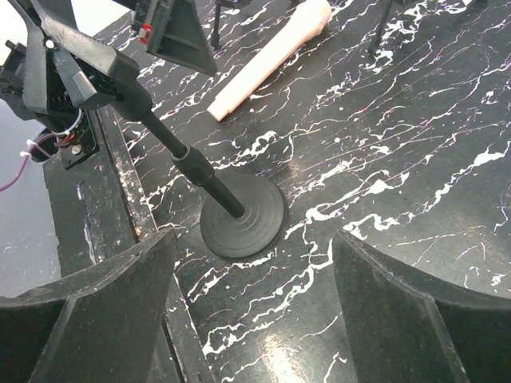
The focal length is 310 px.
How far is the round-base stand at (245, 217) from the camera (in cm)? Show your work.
True span ~ 10.6 cm
Edge pixels: (211, 250), (277, 187)
Span in pixels = sqrt((277 - 211)**2 + (250 - 187)**2) = 91 px
Distance = focal length * true span / span in pixels = 310 * 10.6 / 91 = 36.1 cm
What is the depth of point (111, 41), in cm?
67.6
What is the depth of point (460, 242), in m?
0.294
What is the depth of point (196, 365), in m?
0.327
